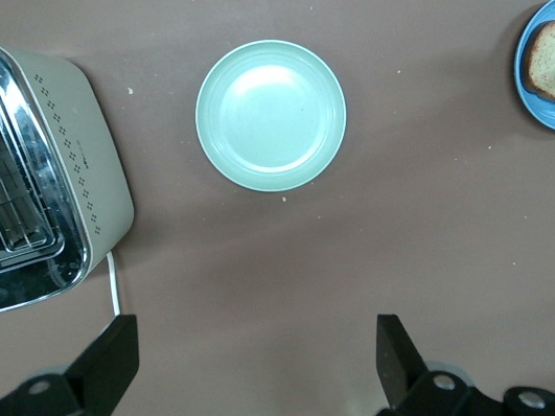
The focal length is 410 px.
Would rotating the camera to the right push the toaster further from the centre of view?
yes
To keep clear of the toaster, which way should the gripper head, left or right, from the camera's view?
right
